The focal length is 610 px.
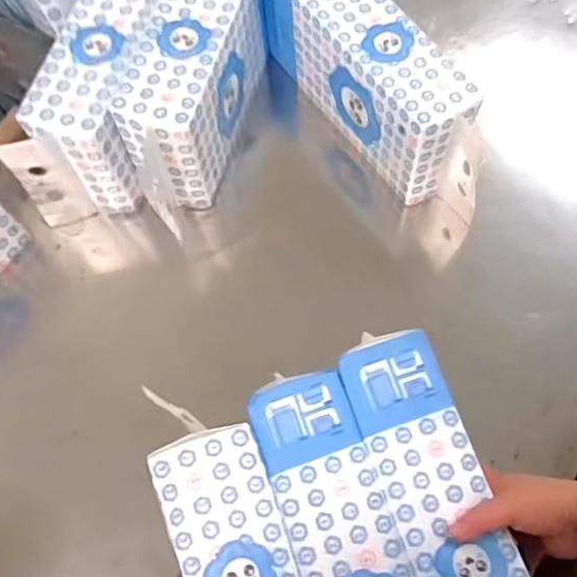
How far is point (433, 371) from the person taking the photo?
538mm

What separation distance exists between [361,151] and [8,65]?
0.51 meters

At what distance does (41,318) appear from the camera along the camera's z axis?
0.85 m

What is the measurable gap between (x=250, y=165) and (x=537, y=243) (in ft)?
1.42

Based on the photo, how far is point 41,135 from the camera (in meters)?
0.68

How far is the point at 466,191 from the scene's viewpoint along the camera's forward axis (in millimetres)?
728

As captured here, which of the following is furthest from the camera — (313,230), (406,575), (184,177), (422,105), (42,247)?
(313,230)

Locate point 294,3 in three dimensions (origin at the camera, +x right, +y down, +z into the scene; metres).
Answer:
(0.010, -0.338, 0.745)

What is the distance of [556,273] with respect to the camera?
77.3 centimetres

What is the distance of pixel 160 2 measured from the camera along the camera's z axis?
0.73 m

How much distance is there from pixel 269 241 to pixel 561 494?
58.6 centimetres

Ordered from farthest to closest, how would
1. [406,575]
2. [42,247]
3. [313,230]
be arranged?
1. [313,230]
2. [42,247]
3. [406,575]

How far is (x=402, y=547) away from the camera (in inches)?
18.91

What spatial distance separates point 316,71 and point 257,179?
0.21 m

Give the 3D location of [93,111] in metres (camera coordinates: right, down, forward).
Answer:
(-0.203, -0.185, 0.677)

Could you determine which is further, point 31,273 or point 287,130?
point 287,130

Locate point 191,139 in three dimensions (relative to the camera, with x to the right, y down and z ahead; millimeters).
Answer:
(-103, -160, 681)

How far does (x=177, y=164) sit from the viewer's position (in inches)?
28.37

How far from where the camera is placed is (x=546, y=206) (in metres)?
0.84

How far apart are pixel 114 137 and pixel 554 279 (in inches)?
22.31

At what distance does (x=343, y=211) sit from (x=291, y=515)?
55.7 centimetres

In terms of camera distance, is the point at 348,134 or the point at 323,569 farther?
the point at 348,134

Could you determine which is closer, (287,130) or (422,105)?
(422,105)
